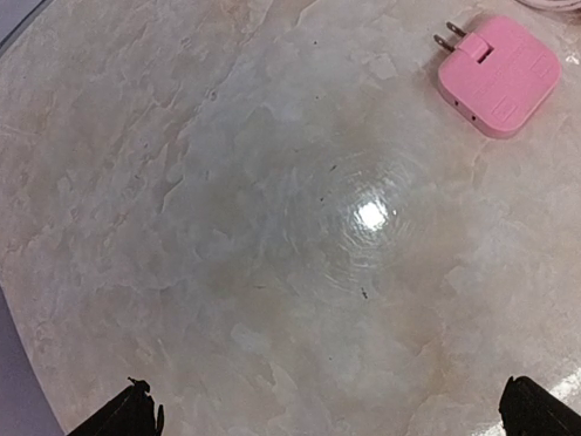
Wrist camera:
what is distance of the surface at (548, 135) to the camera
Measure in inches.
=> About 8.0 in.
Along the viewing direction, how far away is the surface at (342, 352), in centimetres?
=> About 22.4 cm.
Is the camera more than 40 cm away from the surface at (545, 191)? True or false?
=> False.
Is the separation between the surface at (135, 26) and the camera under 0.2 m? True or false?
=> False.
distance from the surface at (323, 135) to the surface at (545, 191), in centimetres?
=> About 13.3 cm.
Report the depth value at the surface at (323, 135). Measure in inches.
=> About 9.4 in.
